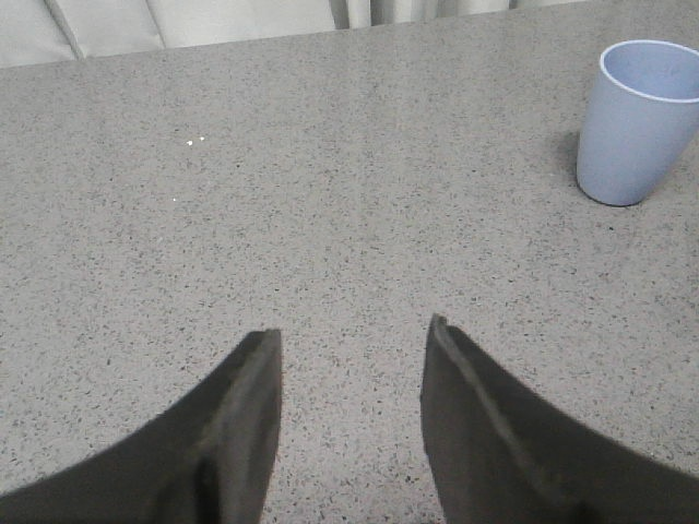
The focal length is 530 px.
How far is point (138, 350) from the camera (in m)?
0.35
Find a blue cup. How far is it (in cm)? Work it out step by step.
Location: (634, 122)
Edges: (620, 205), (662, 40)
Size in the image = √((662 − 620)² + (205 − 40)²) = 170 px
Real size ≈ 12.1 cm
Depth = focal length × real size ÷ size in the image = 530 × 12.1 ÷ 170 = 37.7 cm
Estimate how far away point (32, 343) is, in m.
0.36
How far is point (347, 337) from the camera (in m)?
0.35
